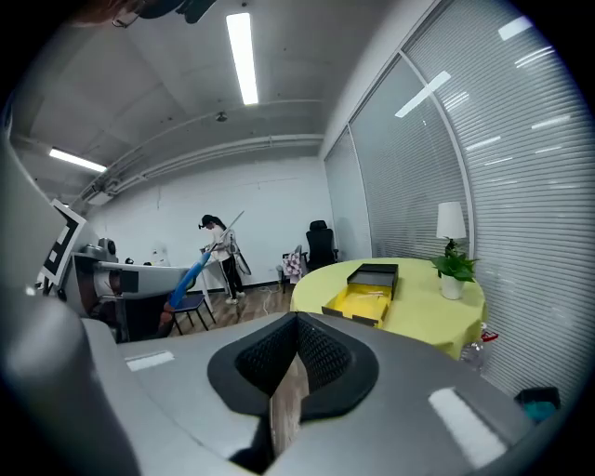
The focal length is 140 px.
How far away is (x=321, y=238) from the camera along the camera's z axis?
2655mm

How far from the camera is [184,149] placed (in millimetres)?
2261

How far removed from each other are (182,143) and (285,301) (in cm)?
387.7

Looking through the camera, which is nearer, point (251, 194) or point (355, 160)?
point (355, 160)

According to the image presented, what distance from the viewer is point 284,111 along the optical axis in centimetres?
204.4

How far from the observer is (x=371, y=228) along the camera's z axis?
1.522m

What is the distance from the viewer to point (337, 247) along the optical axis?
2609mm

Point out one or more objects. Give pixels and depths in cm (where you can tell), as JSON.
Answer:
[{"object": "scissors", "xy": [191, 271]}, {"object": "container", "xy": [364, 289], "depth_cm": 57.0}]

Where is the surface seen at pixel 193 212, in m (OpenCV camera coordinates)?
(-2.198, -0.592, 2.559)

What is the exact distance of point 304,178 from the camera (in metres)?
2.757

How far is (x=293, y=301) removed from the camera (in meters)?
0.658

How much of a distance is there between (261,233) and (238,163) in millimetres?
1599

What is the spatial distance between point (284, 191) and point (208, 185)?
164.0cm

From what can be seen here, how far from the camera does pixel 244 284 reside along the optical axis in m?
2.738

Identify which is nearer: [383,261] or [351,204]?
[383,261]

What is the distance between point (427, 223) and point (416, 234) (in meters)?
0.143

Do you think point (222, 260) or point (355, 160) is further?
point (222, 260)

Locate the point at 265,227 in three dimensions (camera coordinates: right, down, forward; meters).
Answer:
(-0.637, -0.258, 2.744)
